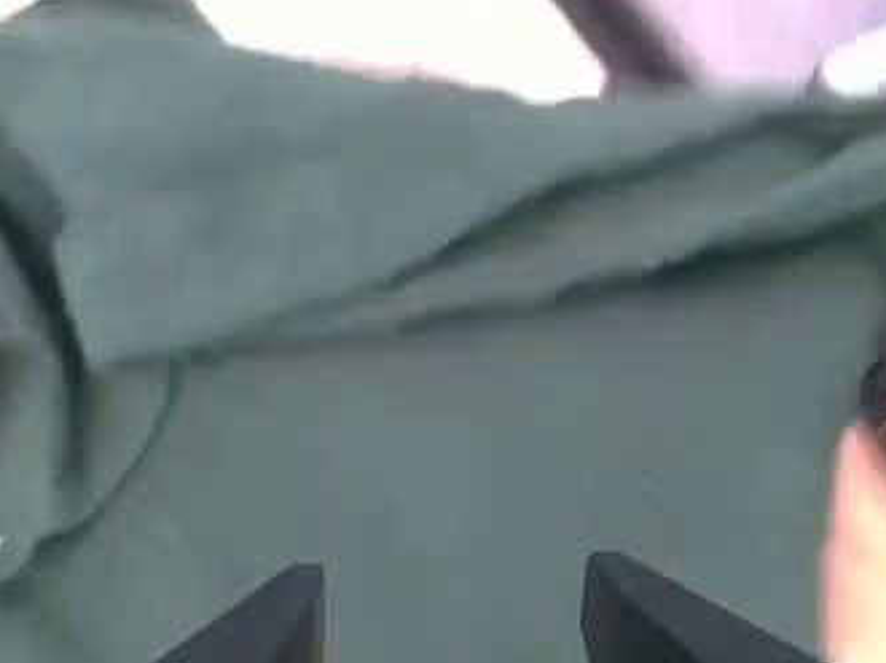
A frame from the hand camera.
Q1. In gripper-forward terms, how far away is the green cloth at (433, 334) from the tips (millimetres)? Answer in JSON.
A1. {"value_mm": 115}

